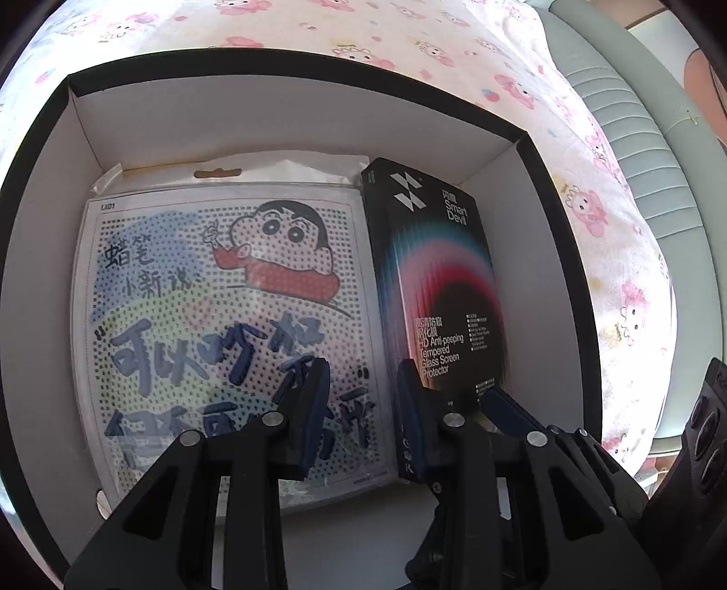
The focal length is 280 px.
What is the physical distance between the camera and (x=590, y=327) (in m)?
0.134

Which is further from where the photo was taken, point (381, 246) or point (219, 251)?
point (381, 246)

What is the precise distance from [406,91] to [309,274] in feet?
0.363

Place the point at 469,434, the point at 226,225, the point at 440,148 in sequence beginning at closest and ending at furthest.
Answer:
the point at 469,434 < the point at 226,225 < the point at 440,148

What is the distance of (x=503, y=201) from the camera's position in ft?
0.624

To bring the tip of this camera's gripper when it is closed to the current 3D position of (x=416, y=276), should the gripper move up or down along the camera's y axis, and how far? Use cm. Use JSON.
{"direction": "up", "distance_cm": 4.5}

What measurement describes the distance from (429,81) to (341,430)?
0.391 m

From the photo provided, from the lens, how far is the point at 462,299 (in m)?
0.160

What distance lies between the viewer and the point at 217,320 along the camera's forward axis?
0.362ft

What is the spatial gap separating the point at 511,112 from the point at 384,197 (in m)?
0.341

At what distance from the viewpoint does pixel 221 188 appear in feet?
0.400

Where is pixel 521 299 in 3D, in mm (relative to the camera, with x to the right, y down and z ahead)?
(122, 2, 187)

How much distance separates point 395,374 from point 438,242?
8.0 cm

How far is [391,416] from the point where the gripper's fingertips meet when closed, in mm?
32

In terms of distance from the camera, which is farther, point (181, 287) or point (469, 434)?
point (181, 287)

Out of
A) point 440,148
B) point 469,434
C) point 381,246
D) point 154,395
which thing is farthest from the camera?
point 440,148

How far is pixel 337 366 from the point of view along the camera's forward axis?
128 millimetres

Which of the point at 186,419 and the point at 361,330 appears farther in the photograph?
the point at 361,330

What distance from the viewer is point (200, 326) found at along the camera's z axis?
0.351 feet

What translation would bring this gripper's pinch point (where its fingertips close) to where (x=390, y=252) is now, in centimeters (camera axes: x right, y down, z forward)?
(1.6, -5.8, 1.3)

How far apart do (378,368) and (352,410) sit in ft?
0.081

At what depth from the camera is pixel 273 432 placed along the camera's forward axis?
0.070 m

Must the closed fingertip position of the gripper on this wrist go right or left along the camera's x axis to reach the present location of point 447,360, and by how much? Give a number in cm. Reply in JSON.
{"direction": "right", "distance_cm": 4.8}

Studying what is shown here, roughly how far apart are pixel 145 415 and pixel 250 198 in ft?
0.382

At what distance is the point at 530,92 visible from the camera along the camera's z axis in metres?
0.320

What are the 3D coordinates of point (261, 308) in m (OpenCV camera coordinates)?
(-0.044, 0.005, 0.119)

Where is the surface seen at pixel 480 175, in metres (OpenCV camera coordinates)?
(0.102, -0.103, 0.206)
